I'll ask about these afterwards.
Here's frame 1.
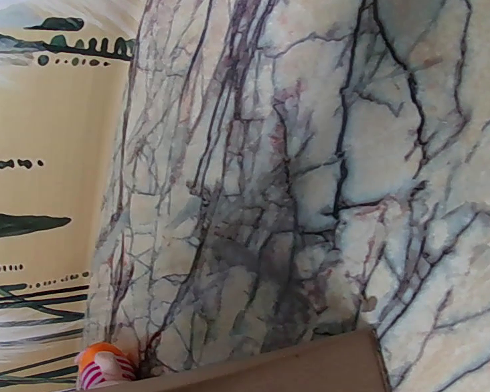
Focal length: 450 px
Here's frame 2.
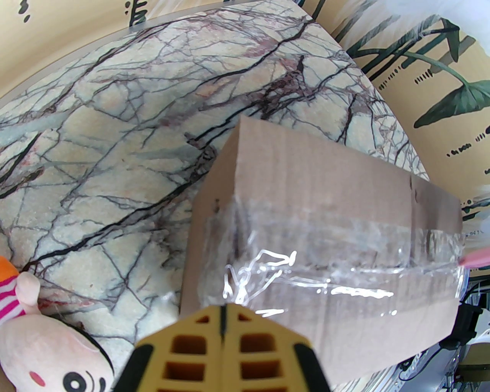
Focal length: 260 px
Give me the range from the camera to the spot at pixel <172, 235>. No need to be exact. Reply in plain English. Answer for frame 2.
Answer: 25 cm.
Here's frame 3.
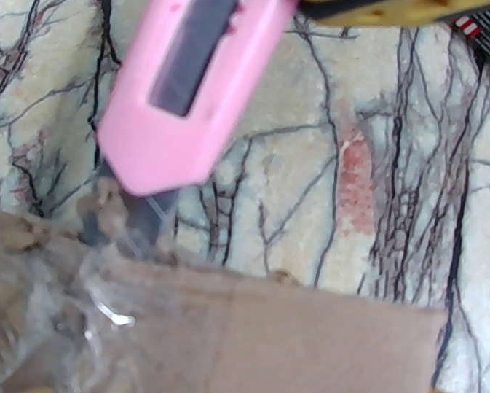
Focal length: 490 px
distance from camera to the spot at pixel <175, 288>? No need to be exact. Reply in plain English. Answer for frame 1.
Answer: Roughly 45 cm.
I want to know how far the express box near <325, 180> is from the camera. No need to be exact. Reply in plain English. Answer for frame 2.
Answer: 12 cm from the camera.
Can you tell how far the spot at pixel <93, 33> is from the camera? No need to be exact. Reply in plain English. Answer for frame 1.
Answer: Close to 50 cm.
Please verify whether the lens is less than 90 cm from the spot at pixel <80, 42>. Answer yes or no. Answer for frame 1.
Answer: yes
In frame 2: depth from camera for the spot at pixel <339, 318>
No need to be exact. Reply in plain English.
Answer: Roughly 10 cm.
